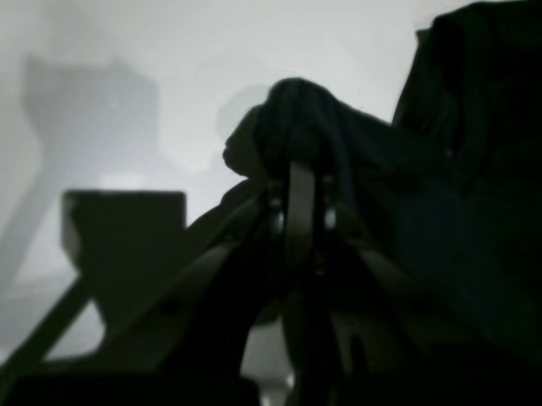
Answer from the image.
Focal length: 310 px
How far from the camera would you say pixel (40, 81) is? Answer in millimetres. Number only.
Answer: 116
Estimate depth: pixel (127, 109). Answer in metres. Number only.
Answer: 0.123
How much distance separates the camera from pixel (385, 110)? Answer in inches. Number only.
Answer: 6.1
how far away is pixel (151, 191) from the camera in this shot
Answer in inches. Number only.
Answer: 4.9
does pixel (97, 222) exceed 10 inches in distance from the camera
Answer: No
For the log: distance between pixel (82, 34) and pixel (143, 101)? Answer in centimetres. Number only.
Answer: 3.2
